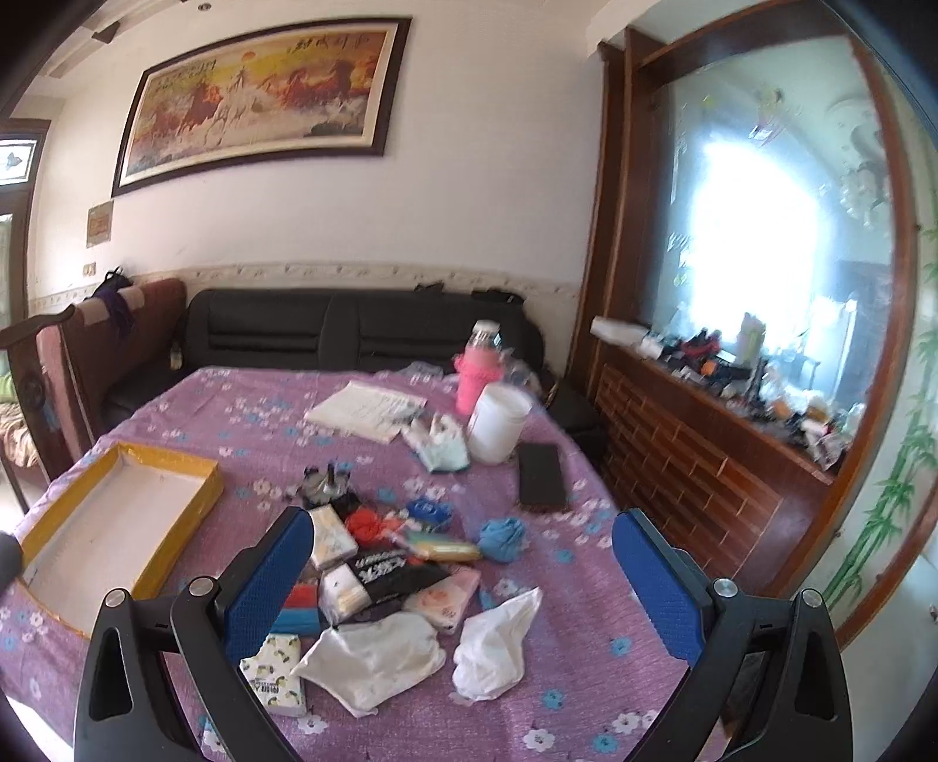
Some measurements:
the dark phone camera distance ... 54 cm
the dark phone width ... 7 cm
